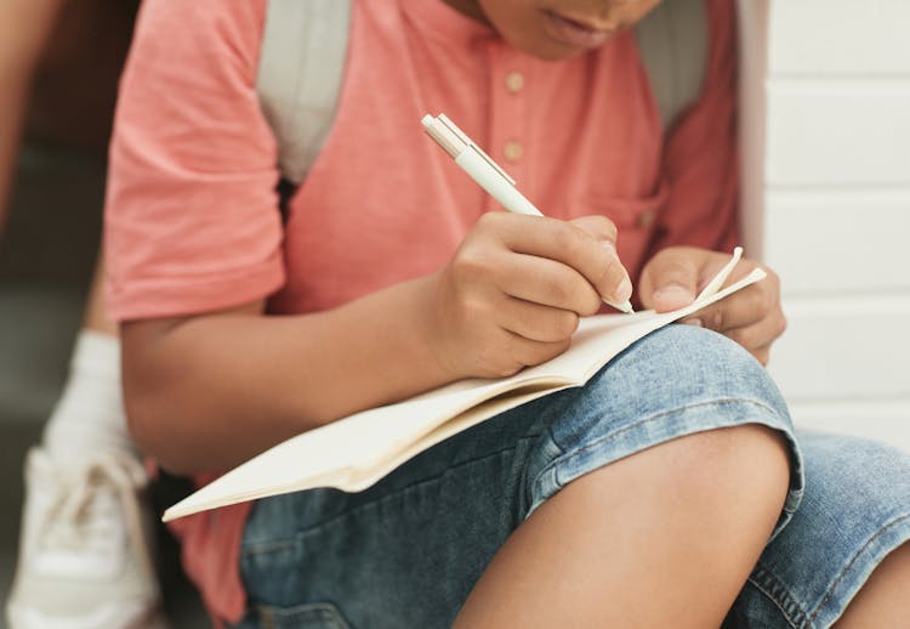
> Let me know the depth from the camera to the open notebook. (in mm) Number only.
786
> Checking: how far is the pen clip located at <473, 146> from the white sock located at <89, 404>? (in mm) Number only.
511
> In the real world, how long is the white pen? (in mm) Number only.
140
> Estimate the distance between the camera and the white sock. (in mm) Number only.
1241
